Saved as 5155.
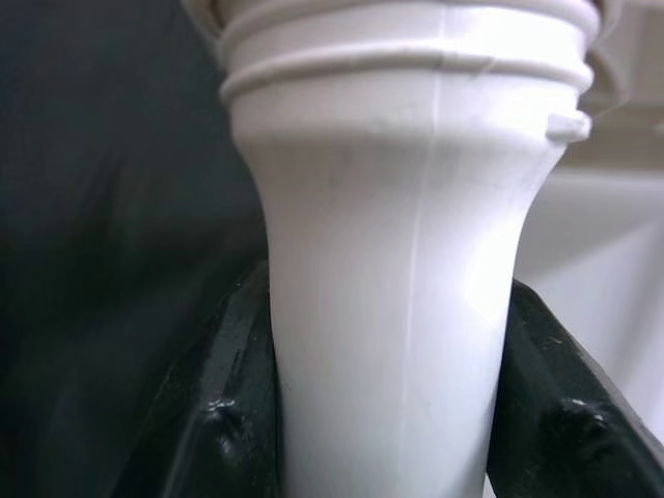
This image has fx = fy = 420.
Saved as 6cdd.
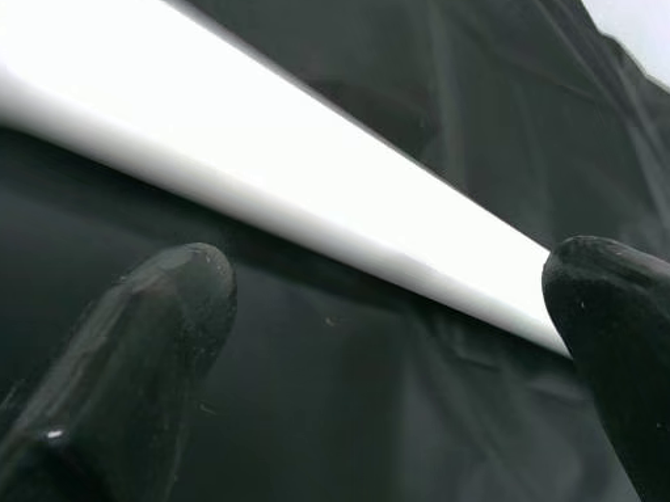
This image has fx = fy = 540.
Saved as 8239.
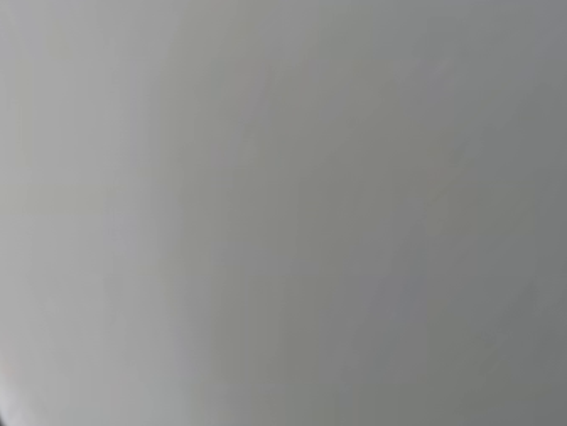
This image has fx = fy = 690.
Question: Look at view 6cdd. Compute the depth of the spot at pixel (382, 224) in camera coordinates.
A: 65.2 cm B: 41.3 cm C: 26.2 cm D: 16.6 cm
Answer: D

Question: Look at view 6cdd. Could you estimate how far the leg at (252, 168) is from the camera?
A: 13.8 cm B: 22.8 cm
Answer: A

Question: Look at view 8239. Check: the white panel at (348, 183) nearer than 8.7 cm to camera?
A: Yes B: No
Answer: A

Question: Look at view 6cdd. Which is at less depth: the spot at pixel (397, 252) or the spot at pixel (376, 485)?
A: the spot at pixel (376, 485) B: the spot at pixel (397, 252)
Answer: A

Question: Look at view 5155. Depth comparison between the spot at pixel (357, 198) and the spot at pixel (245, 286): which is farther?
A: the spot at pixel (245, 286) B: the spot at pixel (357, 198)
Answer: A

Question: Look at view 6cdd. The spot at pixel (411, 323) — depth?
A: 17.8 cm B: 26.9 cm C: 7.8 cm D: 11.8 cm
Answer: A

